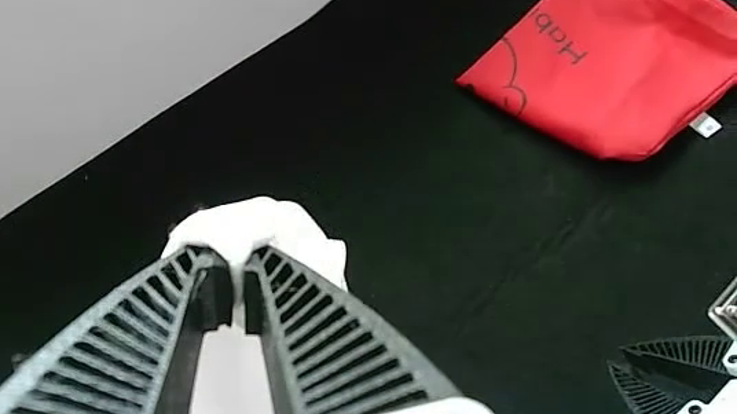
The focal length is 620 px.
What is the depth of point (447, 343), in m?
0.410
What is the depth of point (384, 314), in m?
0.434
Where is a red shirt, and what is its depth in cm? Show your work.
Location: (607, 68)
Edges: (532, 8), (707, 109)
Size in pixels = sqrt((707 - 532)**2 + (109 - 8)**2) = 202 px
Real size ~ 17.2 cm
Depth = focal length * real size / size in pixels = 620 * 17.2 / 202 = 52.8 cm
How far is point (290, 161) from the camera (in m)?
0.551
